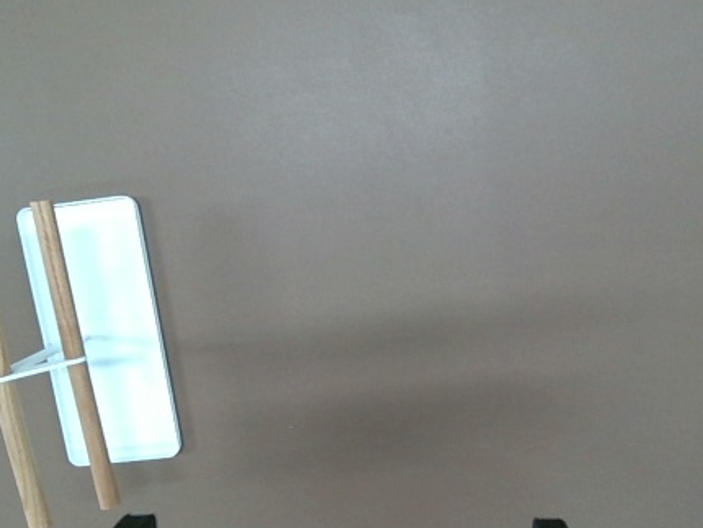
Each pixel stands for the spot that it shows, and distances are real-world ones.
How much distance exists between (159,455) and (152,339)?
0.110 m

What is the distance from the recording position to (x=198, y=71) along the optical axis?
0.547 meters

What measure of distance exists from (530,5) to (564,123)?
0.099 meters

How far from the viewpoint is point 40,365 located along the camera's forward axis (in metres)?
0.468

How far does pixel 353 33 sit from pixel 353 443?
0.358m

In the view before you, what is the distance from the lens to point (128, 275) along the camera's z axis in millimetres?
570

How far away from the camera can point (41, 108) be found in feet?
1.846

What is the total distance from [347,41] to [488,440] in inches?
14.51

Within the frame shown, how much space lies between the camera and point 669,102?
1.690 feet

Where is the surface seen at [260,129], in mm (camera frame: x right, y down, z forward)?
(-76, -113, 548)

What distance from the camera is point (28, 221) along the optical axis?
570mm

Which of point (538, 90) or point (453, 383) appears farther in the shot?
point (453, 383)

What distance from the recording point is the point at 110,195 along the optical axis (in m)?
0.567

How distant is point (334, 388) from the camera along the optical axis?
1.871ft

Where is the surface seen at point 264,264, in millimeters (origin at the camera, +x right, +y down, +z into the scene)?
(-76, 1, 562)

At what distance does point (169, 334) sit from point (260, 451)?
0.136 meters

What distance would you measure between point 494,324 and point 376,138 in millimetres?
191

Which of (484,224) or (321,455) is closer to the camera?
(484,224)

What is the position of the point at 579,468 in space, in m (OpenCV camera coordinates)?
(0.208, 0.187, 0.559)

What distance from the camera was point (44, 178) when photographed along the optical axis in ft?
1.870
